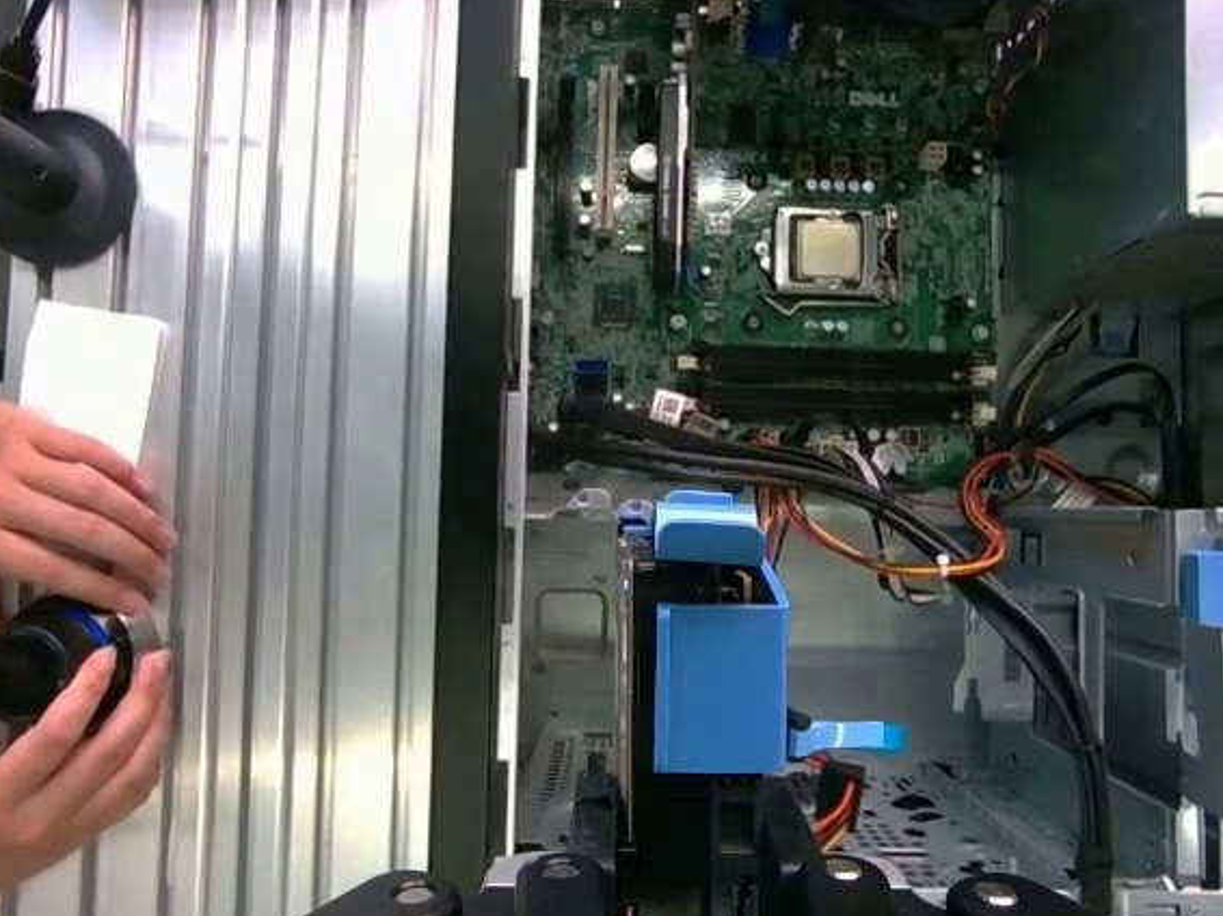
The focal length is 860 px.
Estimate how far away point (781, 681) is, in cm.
12.5
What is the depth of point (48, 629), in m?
0.400
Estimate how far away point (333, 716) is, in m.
0.443
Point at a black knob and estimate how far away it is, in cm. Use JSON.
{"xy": [33, 668], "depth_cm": 39.3}
